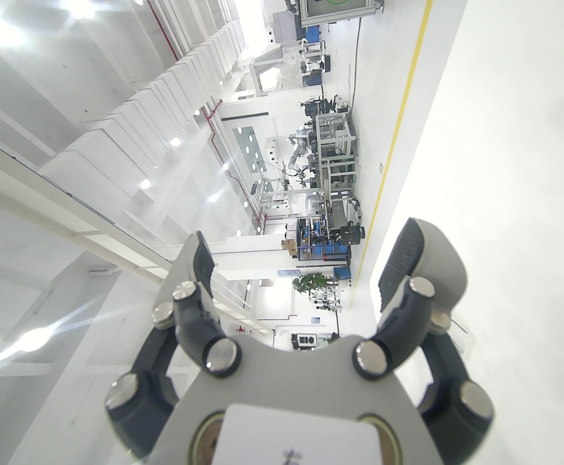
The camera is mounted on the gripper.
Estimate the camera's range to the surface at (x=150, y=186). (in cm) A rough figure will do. About 423 cm from the camera.
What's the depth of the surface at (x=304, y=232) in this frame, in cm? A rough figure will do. Roughly 553 cm.
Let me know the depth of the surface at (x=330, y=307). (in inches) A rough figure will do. It's roughly 254 in from the lens.
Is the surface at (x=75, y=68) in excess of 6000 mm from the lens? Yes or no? no
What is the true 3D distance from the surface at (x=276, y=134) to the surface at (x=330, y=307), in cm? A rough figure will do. Around 590 cm, point to point.
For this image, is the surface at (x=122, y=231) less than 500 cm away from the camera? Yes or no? yes
